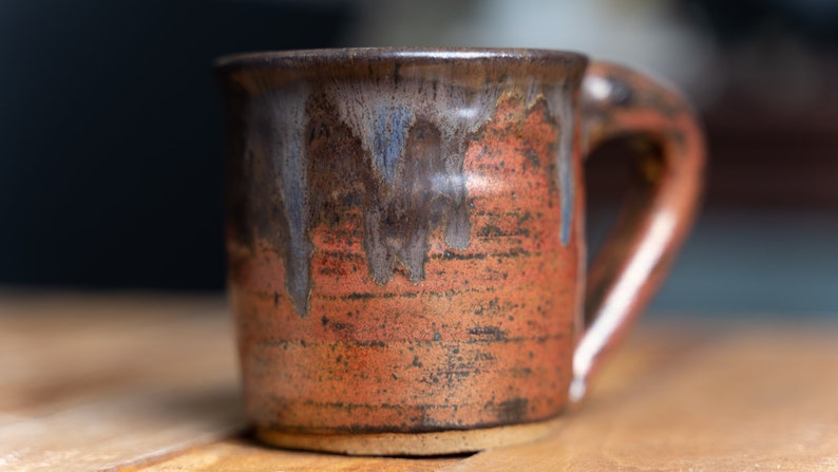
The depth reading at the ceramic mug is 38 cm.
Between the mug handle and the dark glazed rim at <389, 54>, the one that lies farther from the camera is the mug handle.
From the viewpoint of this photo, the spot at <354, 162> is 38 cm away.
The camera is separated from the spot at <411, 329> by 38 cm.
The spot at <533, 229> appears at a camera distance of 39 cm.
